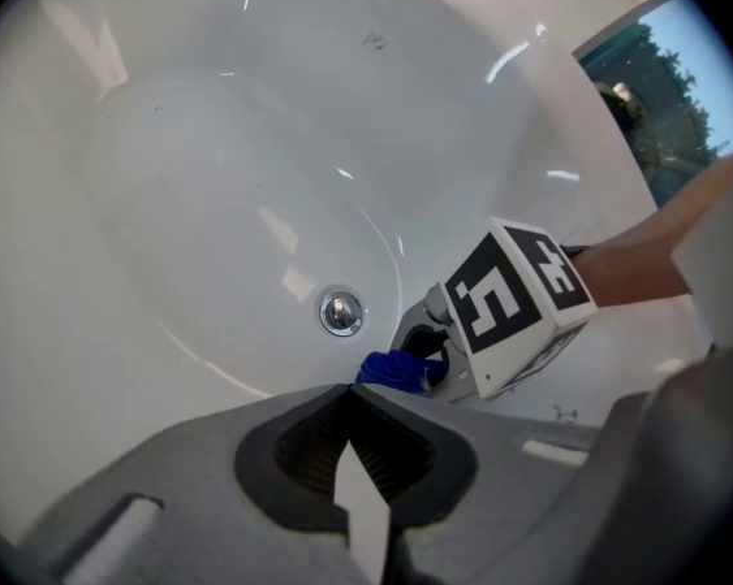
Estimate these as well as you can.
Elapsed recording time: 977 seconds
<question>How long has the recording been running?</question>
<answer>It has been running for 977 seconds.</answer>
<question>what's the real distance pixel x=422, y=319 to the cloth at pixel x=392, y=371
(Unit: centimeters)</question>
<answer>It comes to 6.1 cm.</answer>
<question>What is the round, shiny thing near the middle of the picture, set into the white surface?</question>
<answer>It is a metal drain.</answer>
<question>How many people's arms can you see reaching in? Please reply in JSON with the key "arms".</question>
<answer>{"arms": 1}</answer>
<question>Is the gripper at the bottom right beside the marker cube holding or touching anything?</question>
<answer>Yes, it seems to be holding or touching something blue and crumpled that looks like a cloth.</answer>
